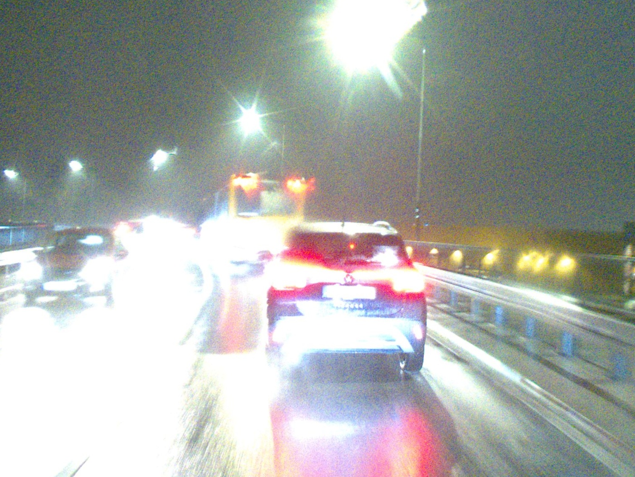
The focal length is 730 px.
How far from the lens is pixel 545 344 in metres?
8.87

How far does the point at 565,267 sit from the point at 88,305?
982 centimetres

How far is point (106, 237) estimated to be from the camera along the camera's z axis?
17.1 m

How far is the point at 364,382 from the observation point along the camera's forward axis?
6.87 m

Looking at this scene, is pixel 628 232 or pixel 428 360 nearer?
pixel 428 360

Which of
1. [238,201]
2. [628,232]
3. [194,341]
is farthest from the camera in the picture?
[238,201]

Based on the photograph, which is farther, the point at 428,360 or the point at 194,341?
the point at 194,341

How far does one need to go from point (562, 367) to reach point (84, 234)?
12.2 meters

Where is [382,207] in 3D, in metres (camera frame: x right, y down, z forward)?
(0.62, -0.29, 7.00)

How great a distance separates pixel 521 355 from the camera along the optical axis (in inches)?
332

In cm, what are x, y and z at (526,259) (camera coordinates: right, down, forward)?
(496, 48, 1717)

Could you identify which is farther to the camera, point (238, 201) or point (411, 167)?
point (238, 201)

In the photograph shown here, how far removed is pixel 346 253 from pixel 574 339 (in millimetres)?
3067

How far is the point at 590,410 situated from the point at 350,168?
113 inches

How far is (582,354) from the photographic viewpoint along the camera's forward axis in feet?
26.9

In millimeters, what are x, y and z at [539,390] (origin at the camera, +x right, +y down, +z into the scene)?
(2088, 1369, 6844)

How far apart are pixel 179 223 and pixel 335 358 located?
51308 millimetres

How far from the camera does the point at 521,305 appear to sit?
9.11 meters

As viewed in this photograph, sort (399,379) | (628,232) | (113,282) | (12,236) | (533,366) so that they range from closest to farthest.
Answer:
(399,379), (533,366), (113,282), (628,232), (12,236)

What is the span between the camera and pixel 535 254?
54.7 ft

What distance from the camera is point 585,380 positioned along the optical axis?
706 centimetres

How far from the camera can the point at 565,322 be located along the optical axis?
7803 mm

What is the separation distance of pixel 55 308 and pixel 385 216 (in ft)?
32.7
